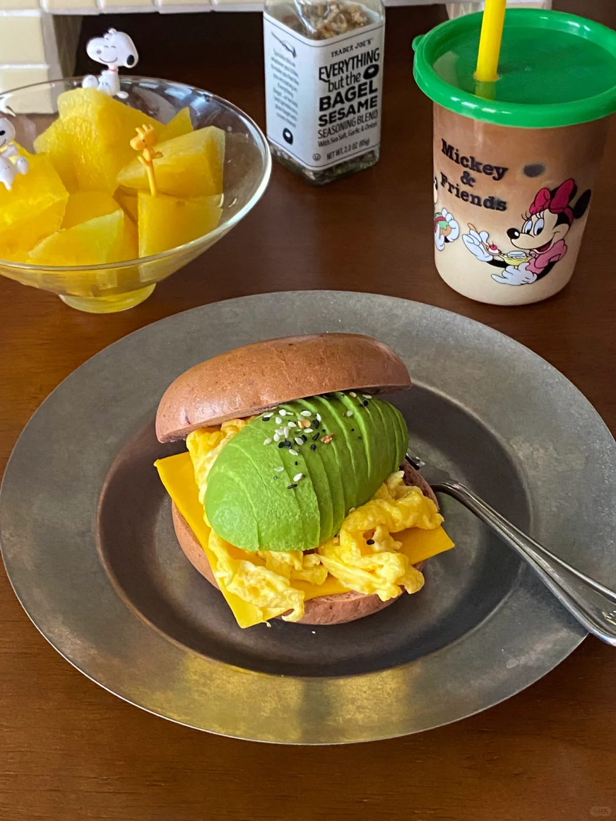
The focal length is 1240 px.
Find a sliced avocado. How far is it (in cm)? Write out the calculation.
Position in the image: (311, 470)
Opposite edges: (291, 402), (331, 535)
Size in pixels = √((331 - 291)² + (535 - 402)²) = 139 px
Actual size ≈ 5.3 cm
Distance from the camera = focal length × actual size / size in pixels = 1240 × 5.3 / 139 = 47.3 cm
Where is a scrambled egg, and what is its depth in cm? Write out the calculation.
Position in the image: (332, 560)
Opposite edges: (211, 530), (450, 545)
Size in pixels = √((450 - 211)² + (545 - 530)²) = 239 px
Actual size ≈ 9.3 cm
Distance from the camera = focal length × actual size / size in pixels = 1240 × 9.3 / 239 = 48.3 cm
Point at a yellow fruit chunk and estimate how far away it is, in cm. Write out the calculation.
Position in the image: (183, 166)
Opposite edges: (120, 184), (223, 154)
Size in pixels = √((223 - 120)² + (184 - 154)²) = 107 px
Actual size ≈ 5.1 cm
Distance from the camera = focal length × actual size / size in pixels = 1240 × 5.1 / 107 = 59.1 cm
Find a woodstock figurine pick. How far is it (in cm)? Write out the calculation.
Position in the image: (148, 154)
Opposite edges: (142, 126), (154, 196)
Size in pixels = √((154 - 142)² + (196 - 126)²) = 71 px
Actual size ≈ 3.2 cm
Distance from the camera = focal length × actual size / size in pixels = 1240 × 3.2 / 71 = 55.9 cm
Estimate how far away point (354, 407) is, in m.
0.49
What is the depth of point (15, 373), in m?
0.58
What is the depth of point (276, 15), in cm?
63.5
